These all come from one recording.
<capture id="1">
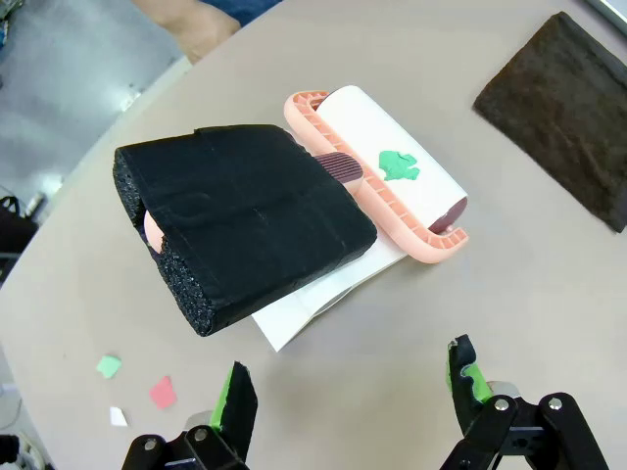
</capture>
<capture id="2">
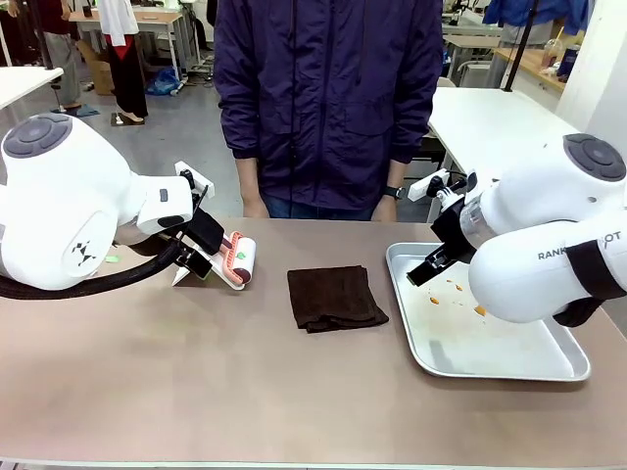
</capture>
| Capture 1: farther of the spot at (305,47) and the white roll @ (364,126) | the spot at (305,47) |
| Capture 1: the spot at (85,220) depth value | 10.4 inches |
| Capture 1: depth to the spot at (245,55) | 11.4 inches |
